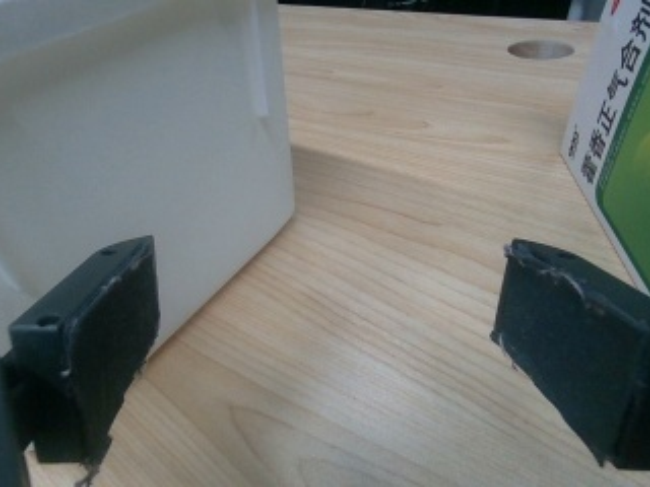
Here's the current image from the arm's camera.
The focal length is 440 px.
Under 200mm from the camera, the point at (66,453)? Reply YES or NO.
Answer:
YES
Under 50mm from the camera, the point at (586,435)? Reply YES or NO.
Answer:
NO
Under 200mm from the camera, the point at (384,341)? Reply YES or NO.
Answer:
YES
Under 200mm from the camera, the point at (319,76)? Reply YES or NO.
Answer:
NO
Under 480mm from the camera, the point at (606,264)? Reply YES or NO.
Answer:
YES
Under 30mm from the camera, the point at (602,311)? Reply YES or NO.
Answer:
NO
